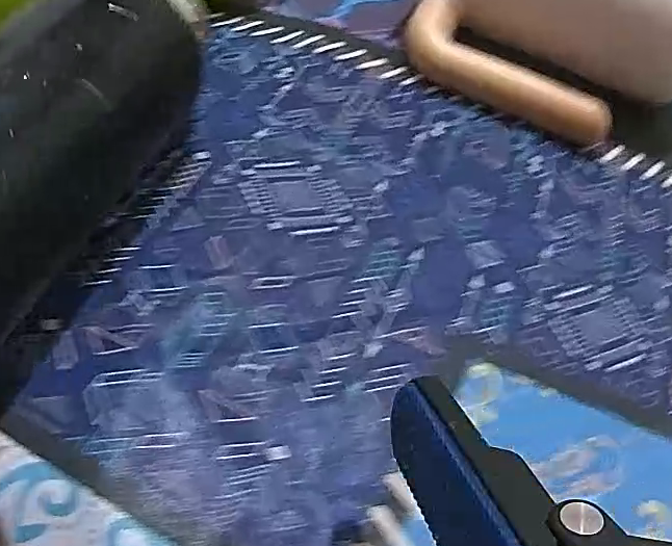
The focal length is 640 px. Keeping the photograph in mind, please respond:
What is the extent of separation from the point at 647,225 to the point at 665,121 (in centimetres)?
7.7

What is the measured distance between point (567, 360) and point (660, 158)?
0.122 meters

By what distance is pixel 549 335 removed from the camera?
18.6 centimetres

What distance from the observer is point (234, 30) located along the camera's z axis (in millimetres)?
268

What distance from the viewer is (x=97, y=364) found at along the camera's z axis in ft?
0.502

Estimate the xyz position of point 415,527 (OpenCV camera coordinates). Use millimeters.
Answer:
(21, 59, 144)

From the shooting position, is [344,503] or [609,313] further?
[609,313]

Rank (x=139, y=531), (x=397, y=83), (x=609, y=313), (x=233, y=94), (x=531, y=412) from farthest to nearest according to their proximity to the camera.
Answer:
1. (x=397, y=83)
2. (x=233, y=94)
3. (x=609, y=313)
4. (x=531, y=412)
5. (x=139, y=531)

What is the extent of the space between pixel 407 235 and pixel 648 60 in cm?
13.9

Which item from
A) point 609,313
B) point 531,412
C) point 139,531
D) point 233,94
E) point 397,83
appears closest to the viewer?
point 139,531

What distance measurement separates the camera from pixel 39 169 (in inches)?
5.22

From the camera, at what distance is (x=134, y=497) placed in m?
0.134

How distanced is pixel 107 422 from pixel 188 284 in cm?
4.7

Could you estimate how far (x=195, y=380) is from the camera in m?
0.157

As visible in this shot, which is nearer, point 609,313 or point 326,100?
point 609,313

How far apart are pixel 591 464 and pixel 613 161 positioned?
13.3 centimetres

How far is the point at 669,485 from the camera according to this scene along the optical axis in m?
0.158

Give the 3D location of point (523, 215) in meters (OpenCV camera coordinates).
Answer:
(0.066, -0.018, 0.217)

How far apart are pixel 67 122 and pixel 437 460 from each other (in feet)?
0.367

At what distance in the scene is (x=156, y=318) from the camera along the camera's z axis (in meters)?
0.166

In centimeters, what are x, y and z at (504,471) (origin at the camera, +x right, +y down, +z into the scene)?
(2.6, 2.9, 9.1)

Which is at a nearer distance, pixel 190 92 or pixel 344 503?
pixel 344 503

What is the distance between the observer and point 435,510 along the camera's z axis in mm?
102
